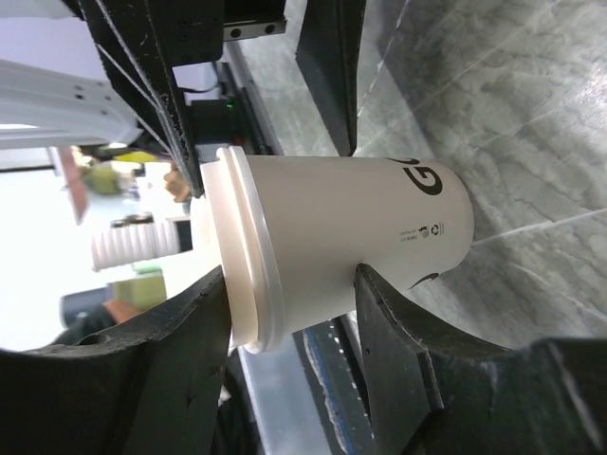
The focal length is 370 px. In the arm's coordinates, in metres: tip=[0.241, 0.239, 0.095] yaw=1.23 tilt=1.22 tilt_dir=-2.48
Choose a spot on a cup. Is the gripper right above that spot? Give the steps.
Cup: at (296, 223)
Going straight down, the gripper lands at: (458, 240)
Error right in the picture ≈ 0.012 m, after correcting for the viewing angle (in raw pixels, the point is left of the landing spot)
Error up in the picture ≈ 0.024 m
Picture right, in the arm's axes = (cos(yaw), sin(yaw)) = (cos(1.23), sin(1.23)) = (0.334, 0.942)
Picture up, in the arm's axes = (-sin(yaw), cos(yaw)) = (-0.942, 0.334)
Move = error right × picture right + error up × picture up = 0.012 × (0.334, 0.942) + 0.024 × (-0.942, 0.334) = (-0.019, 0.019) m
Goal = tip + move = (0.241, 0.239) + (-0.019, 0.019) = (0.222, 0.258) m
Length of the move = √((-0.019)² + 0.019²) = 0.027 m
Lined up (within 0.02 m)? 0.027 ≥ 0.02, so no
